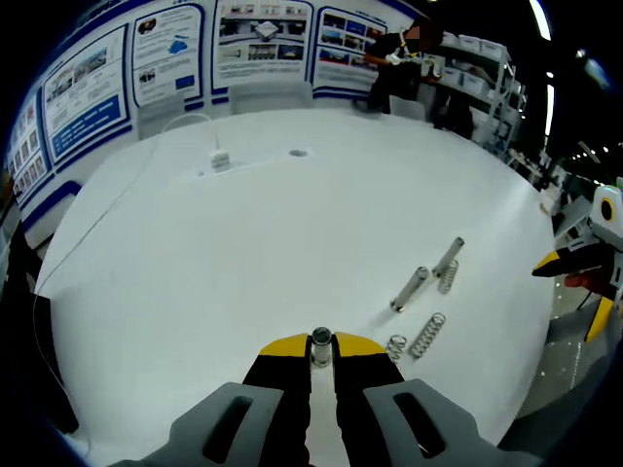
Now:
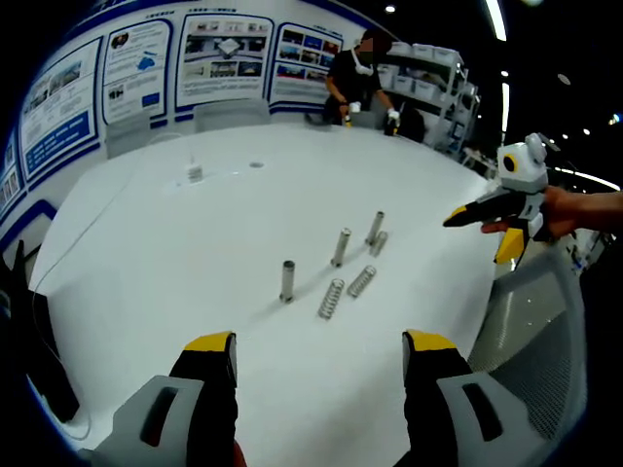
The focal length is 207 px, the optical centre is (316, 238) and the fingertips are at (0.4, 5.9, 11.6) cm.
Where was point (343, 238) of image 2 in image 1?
[416, 281]
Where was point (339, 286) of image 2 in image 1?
[399, 344]
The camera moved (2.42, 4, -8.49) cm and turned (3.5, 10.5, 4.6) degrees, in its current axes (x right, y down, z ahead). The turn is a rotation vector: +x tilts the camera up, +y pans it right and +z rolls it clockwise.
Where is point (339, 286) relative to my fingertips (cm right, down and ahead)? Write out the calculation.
Match in image 1: (399, 344)
Lens distortion: too large to triangulate
Depth by eye ≈ 24.4 cm
Right of the camera ≈ 2.8 cm
Down from the camera ≈ 5.8 cm
From the fingertips = (right, down, depth) - fingertips = (2.8, 5.8, 24.4) - (0.4, 5.9, 11.6) = (2.4, -0.1, 12.8) cm
Would the fingertips close on that exact spot? no
